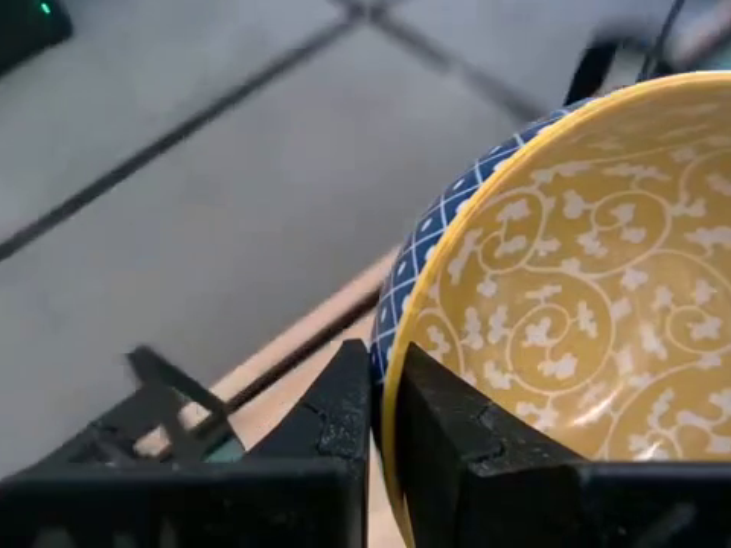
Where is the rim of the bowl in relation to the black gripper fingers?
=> The rim of the bowl is between the two black gripper fingers.
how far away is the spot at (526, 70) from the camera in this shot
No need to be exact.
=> 1.7 meters
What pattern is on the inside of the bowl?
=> White swirling vines with small leaves
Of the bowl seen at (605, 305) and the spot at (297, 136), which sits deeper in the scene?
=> the spot at (297, 136)
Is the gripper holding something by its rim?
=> Yes, it is.
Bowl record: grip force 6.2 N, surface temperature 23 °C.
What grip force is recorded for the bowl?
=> 6.2 N
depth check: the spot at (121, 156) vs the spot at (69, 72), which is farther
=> the spot at (69, 72)
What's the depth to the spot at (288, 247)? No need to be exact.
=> 1.4 meters
